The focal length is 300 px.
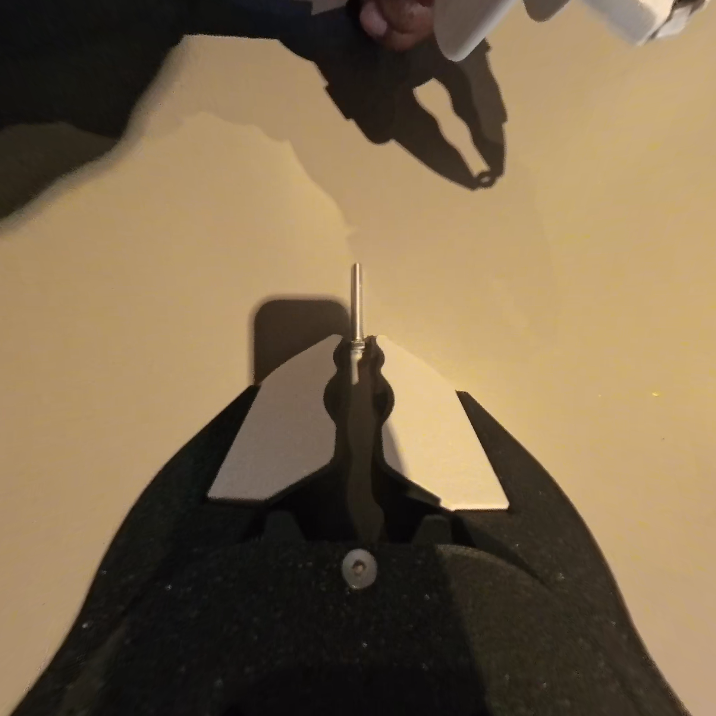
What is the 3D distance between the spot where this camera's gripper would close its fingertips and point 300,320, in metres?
0.030

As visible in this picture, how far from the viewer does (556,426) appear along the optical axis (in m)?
0.143

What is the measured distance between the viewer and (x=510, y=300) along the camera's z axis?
0.152 meters

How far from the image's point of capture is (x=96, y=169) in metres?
0.158

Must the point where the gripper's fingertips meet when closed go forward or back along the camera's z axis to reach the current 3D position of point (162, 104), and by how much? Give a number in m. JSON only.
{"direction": "forward", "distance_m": 0.021}

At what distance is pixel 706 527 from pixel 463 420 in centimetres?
15.5

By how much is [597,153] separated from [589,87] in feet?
0.136

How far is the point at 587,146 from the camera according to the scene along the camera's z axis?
164 millimetres

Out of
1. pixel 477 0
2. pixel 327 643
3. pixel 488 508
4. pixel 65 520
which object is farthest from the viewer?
pixel 65 520

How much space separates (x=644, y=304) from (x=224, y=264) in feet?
0.701

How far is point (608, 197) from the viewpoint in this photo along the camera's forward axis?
0.525ft

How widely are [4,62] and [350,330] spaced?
0.244 meters

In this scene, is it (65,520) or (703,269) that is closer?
(65,520)

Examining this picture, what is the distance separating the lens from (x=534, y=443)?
0.142 metres

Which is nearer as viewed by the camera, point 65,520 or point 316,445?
point 316,445

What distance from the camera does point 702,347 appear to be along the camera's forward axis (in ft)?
0.490

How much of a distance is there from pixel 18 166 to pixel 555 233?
28.4 cm

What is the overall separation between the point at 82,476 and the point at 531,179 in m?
0.266

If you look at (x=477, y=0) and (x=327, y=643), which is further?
(x=477, y=0)

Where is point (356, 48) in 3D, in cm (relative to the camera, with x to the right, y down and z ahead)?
(-0.1, -17.6, 17.1)

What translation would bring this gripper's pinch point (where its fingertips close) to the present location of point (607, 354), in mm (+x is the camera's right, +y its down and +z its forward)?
(124, 9, 6)

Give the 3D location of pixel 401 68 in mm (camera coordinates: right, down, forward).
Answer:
(25, -164, 169)

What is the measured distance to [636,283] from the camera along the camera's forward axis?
6.05 inches

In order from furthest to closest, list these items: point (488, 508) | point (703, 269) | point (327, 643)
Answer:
point (703, 269)
point (488, 508)
point (327, 643)

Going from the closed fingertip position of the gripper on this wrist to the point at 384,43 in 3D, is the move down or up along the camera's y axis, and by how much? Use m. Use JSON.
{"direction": "up", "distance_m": 0.159}

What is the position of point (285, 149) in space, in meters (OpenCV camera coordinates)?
(-0.039, -0.112, 0.162)

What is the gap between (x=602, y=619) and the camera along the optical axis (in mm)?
46
